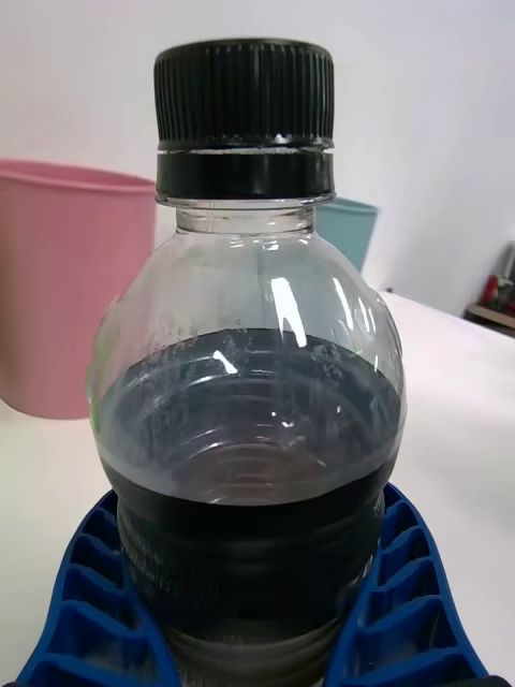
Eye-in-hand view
What's the camera's distance to the pink bin at <59, 290>? Use a full sentence.
Along the camera's viewing axis, the pink bin at <59, 290> is 0.360 metres out.
Estimate the real-world distance between the pink bin at <59, 290> and the spot at <412, 208>. Use a full sentence.
The straight-line distance between the pink bin at <59, 290> and the spot at <412, 208> is 0.849 metres.
How much distance separates the camera from the spot at <462, 135>? Use a full sentence.
Relative to the camera, the spot at <462, 135> sits at a depth of 0.967 metres.
How much larger is the depth of the spot at <413, 26> than that of the spot at <413, 478>? Use a full sentence.
From the viewpoint, the spot at <413, 26> is farther than the spot at <413, 478> by approximately 0.303 metres.
Which one is closer up, the spot at <56, 155> or the spot at <412, 208>? Use a full sentence.
Weighing the spot at <56, 155> against the spot at <412, 208> for camera distance, the nearer is the spot at <56, 155>.
Let me check the distance from the spot at <60, 511> to the spot at <56, 155>. Use a full sentence.
The actual distance between the spot at <60, 511> and the spot at <56, 155> is close to 0.362 metres.
Pick the nearer of the spot at <60, 511> and the spot at <453, 221>. Use a full sentence.
Of the spot at <453, 221> and the spot at <60, 511>, the one nearer the lens is the spot at <60, 511>.
Find the real distance, not the image one, between the spot at <462, 135> and the spot at <413, 478>. Use a full sentence.
The 3D distance between the spot at <462, 135> and the spot at <413, 478> comes to 0.892 metres.
